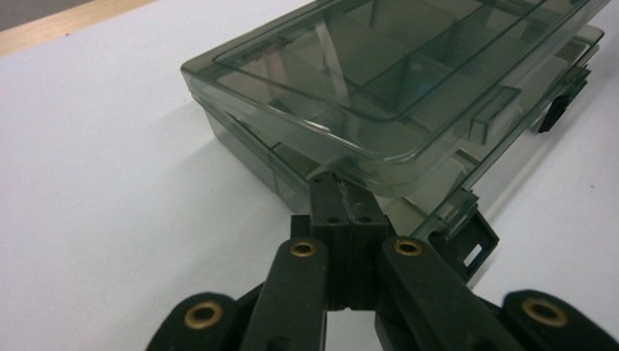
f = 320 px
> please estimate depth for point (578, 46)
17.5 cm
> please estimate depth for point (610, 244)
14.8 cm
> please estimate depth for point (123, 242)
15.1 cm
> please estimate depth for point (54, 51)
24.9 cm
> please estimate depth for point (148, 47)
25.0 cm
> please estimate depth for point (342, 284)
7.7 cm
